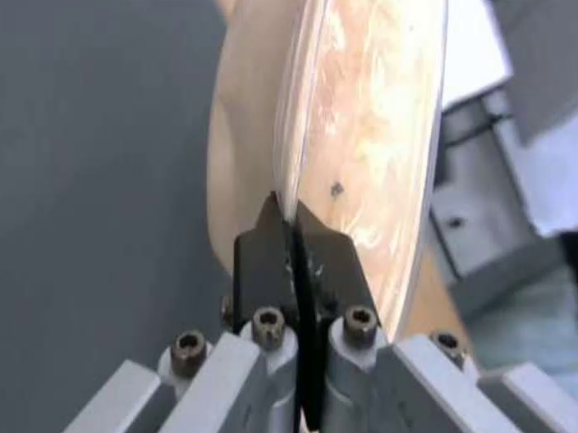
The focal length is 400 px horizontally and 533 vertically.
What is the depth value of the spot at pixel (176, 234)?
Around 231 mm.
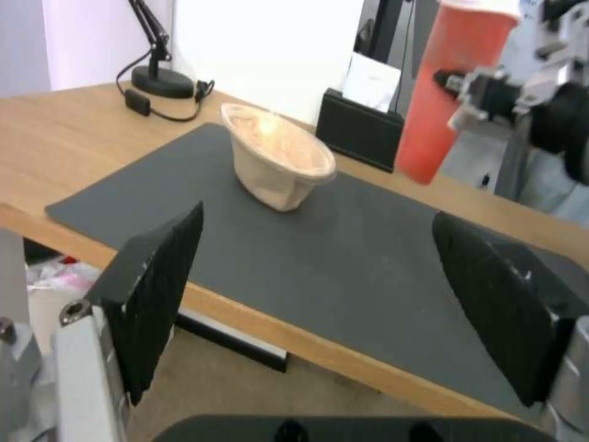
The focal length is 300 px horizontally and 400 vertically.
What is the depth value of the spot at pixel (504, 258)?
Around 91 mm.
